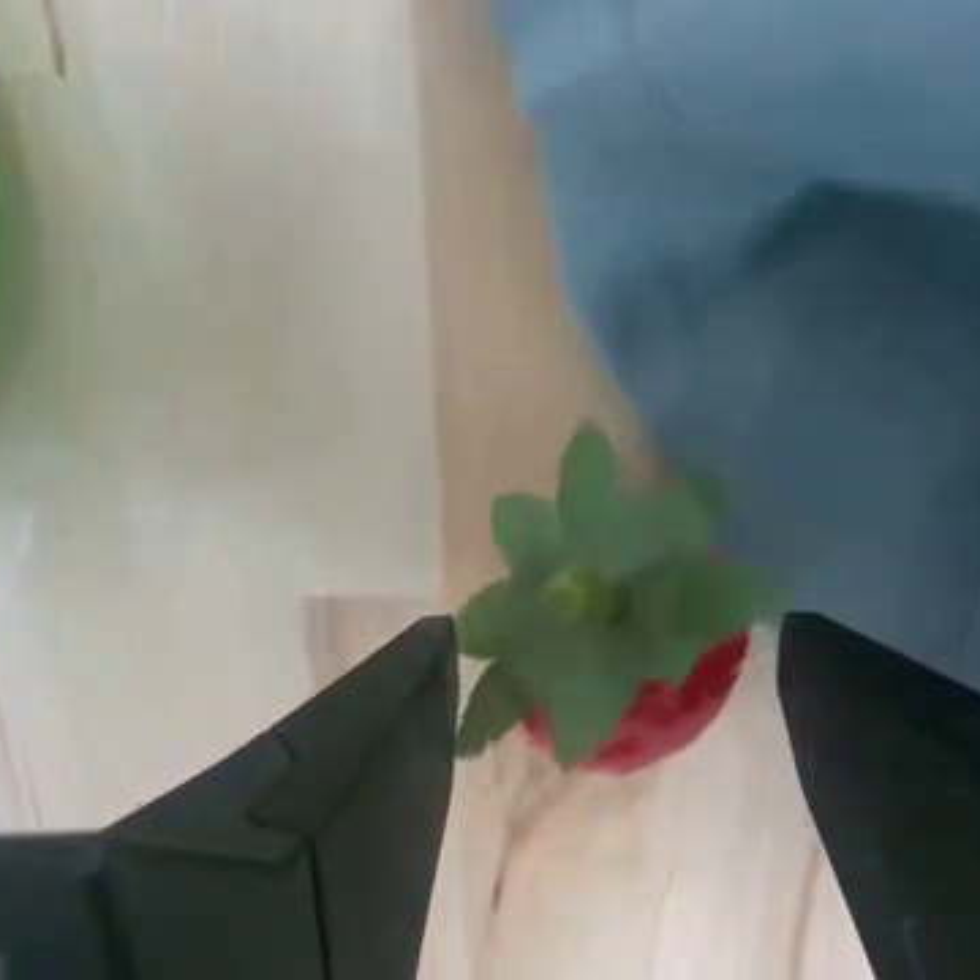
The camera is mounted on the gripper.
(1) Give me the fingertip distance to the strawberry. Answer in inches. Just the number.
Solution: 0.1
